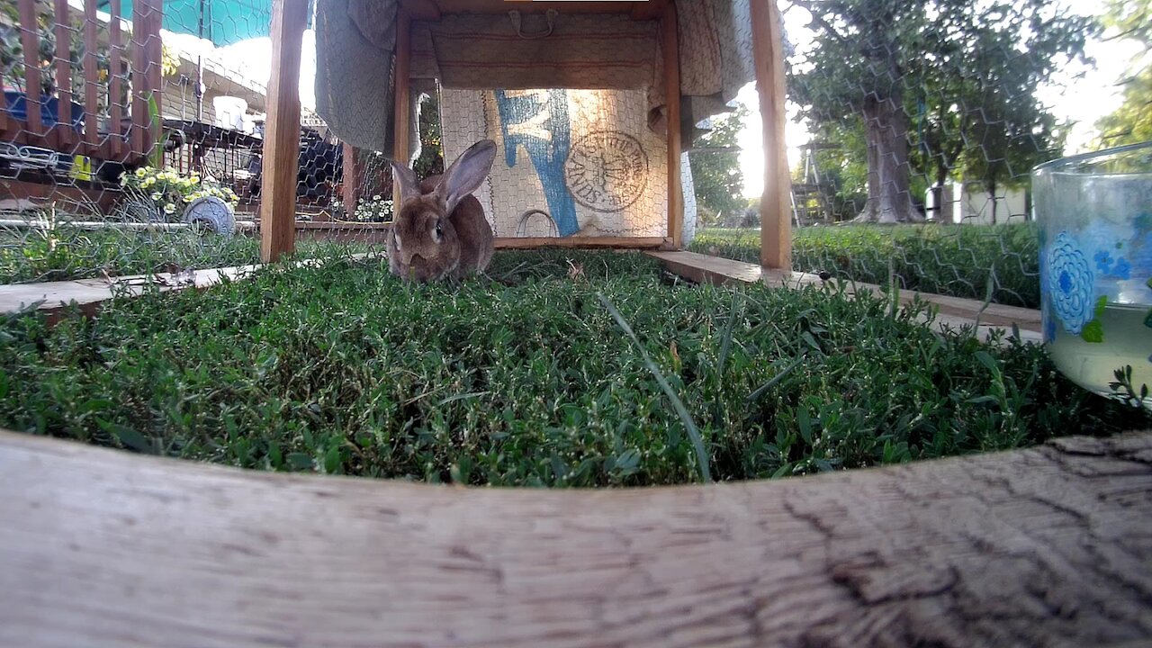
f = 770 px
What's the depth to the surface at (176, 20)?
175.1 centimetres.
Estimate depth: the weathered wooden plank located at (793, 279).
83.0 centimetres.
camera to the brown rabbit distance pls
99.8 centimetres.
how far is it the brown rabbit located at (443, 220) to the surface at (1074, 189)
70.4 centimetres.
